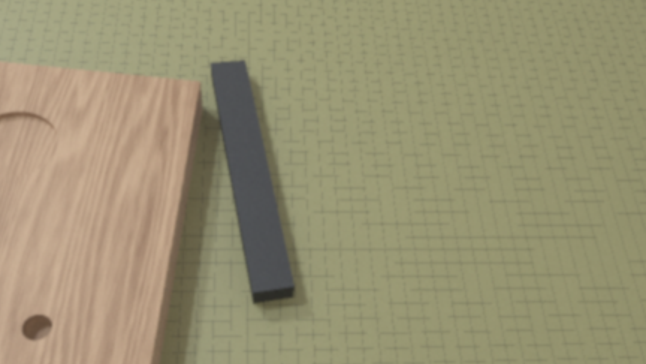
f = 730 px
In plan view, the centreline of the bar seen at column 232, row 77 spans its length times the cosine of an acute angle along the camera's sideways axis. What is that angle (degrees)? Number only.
78
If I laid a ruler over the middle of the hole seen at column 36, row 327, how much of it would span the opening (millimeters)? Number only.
13
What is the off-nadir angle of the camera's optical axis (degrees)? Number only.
36
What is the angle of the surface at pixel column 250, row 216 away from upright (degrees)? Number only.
90
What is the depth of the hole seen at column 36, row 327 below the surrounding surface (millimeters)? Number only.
8
